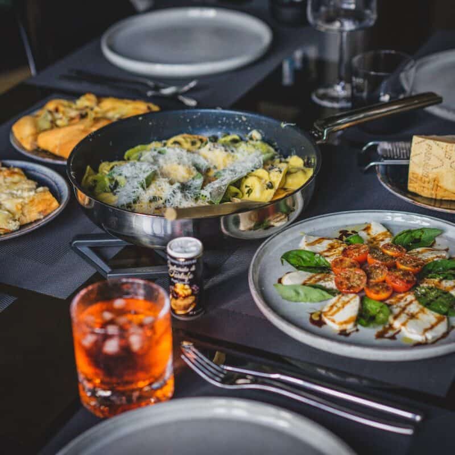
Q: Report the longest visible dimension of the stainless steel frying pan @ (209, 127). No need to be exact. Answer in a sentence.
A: The object referred to as the stainless steel frying pan @ (209, 127) is roughly 41 centimeters long.
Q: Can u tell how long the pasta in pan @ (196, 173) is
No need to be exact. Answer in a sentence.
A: The span of the pasta in pan @ (196, 173) along its longest direction is 25 centimeters.
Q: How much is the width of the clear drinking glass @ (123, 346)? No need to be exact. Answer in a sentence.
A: The real-world width of the clear drinking glass @ (123, 346) is close to 8 centimeters.
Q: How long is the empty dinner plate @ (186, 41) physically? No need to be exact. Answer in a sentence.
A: End to end, the empty dinner plate @ (186, 41) spans about 26 centimeters.
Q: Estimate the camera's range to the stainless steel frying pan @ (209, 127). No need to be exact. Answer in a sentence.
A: The stainless steel frying pan @ (209, 127) is at a depth of 120 centimeters.
